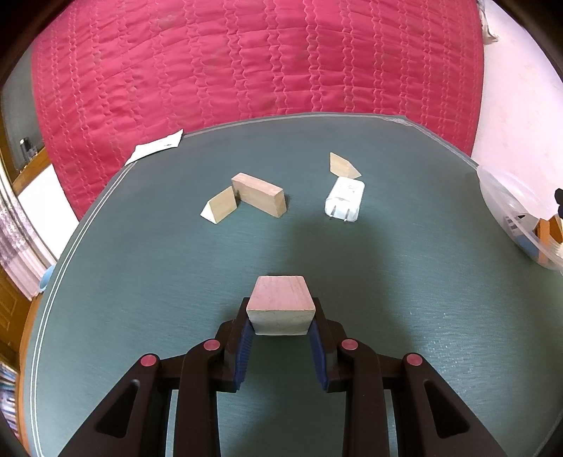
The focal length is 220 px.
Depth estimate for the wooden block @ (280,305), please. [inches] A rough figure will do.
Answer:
4 in.
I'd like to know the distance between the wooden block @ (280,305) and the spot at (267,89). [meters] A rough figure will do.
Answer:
0.57 m.
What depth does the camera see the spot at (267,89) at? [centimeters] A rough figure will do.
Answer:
45 cm.
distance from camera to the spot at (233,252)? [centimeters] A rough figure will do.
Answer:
18 cm.
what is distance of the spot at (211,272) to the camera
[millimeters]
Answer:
164 mm.
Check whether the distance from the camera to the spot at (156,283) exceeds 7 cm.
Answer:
Yes.
